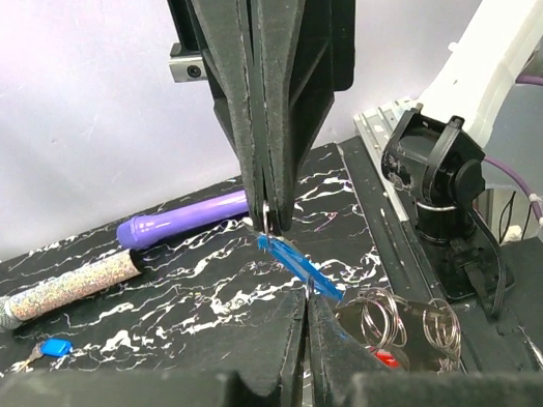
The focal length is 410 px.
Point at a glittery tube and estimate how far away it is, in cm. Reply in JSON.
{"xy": [117, 268], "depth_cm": 56.4}
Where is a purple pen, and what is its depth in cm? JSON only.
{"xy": [140, 232], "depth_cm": 58.9}
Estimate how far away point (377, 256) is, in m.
0.48
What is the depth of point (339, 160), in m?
0.62
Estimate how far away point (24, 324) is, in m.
0.59
